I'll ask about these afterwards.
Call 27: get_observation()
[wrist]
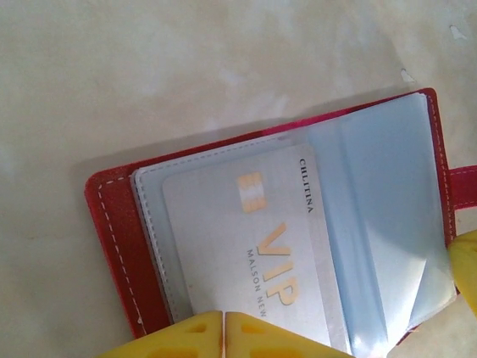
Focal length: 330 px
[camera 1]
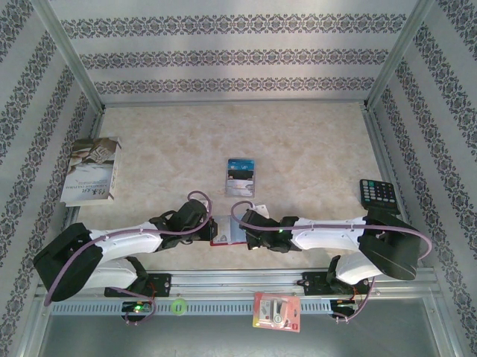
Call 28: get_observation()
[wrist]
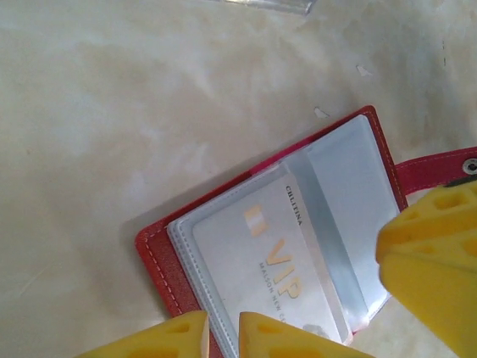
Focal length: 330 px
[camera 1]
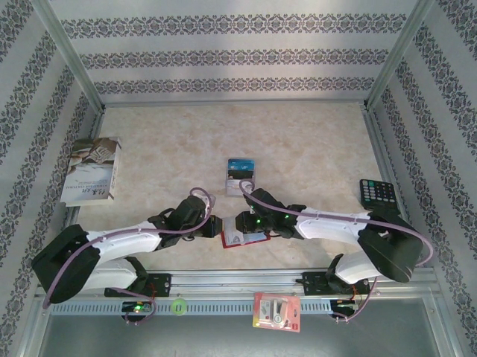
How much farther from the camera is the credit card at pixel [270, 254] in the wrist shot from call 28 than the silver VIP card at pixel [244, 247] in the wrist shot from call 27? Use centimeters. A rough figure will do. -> 3
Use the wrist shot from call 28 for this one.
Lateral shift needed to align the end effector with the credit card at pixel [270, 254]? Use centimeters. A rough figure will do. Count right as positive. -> 2
